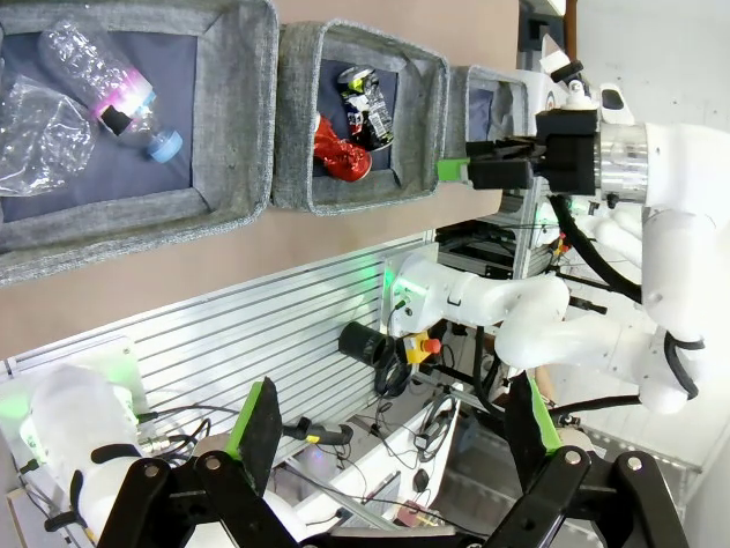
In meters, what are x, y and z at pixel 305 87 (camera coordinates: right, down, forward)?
(-0.061, -0.192, 0.399)

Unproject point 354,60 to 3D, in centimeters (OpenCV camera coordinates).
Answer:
(-1.6, -29.2, 52.4)

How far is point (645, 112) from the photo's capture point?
267.2 centimetres

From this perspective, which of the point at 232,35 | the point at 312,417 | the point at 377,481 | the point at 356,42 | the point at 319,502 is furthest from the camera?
the point at 377,481

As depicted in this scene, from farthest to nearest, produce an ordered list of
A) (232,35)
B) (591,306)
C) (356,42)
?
(591,306)
(356,42)
(232,35)

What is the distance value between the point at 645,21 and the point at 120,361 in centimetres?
392.2

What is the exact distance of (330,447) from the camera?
95.3 cm

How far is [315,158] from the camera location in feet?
1.721

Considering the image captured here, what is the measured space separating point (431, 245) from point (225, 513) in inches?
41.34

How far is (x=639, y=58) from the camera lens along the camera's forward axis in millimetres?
2568

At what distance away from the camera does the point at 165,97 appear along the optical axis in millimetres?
351

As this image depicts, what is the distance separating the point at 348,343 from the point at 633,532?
0.857 m

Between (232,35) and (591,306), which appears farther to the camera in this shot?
(591,306)

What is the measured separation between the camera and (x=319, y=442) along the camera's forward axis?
0.919 metres

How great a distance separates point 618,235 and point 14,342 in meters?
2.276

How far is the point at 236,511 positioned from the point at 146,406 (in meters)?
0.590

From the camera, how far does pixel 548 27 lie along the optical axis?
2739 mm

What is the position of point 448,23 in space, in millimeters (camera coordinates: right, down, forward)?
(154, -466, 674)

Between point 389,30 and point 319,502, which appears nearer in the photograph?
point 389,30

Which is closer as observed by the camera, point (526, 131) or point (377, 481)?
point (526, 131)

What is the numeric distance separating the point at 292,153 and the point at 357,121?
130mm

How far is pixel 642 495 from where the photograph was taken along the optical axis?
75 millimetres

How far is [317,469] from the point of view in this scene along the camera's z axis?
2.930 feet
